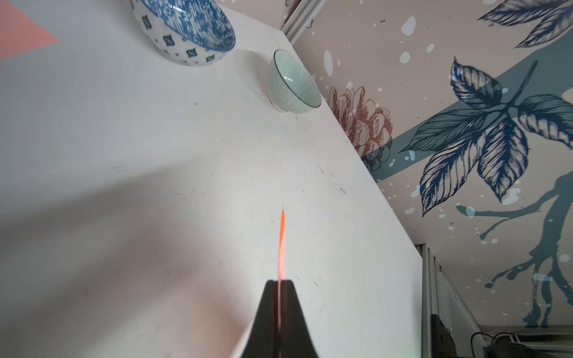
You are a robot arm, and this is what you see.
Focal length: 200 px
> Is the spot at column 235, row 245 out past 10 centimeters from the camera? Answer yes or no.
Yes
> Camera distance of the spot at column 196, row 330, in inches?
About 6.0 inches
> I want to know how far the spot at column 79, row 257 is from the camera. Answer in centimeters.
About 13.0 centimeters
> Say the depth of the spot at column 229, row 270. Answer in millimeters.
About 189 millimeters
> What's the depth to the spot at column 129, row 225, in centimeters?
About 15.4 centimeters
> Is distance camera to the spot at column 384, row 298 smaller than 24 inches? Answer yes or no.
Yes
